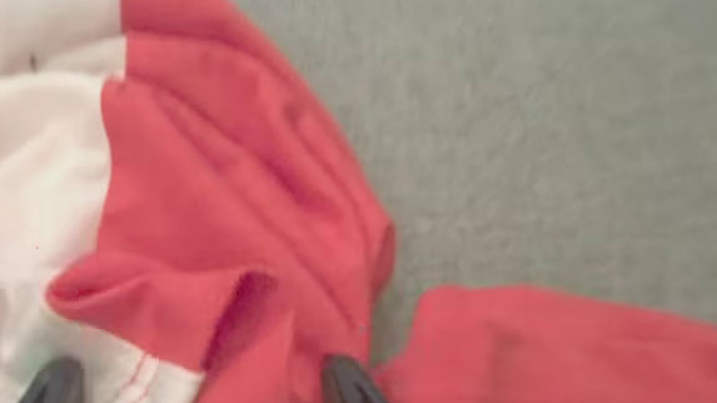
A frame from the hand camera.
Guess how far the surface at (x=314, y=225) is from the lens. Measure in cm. 13.2 centimeters.
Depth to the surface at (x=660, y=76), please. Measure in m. 0.198 meters.
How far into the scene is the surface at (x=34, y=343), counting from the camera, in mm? 95 millimeters.
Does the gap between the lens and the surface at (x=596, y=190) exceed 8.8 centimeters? Yes.
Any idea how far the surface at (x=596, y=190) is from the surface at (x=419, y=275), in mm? 50 millimeters.
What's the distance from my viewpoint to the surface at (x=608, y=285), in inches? 6.0 inches.
